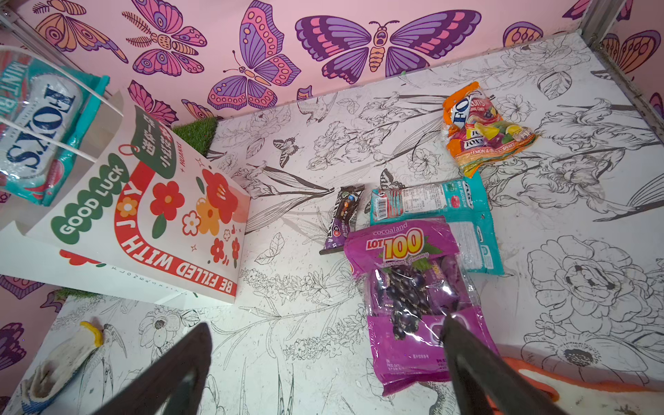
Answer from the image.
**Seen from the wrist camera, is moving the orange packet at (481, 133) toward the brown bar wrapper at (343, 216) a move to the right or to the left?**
left

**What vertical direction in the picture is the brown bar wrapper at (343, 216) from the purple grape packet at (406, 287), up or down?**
up

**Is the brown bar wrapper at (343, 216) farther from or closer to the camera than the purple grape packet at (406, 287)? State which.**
farther

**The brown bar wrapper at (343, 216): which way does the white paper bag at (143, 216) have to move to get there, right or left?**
right

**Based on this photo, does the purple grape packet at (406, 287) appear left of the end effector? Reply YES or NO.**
NO

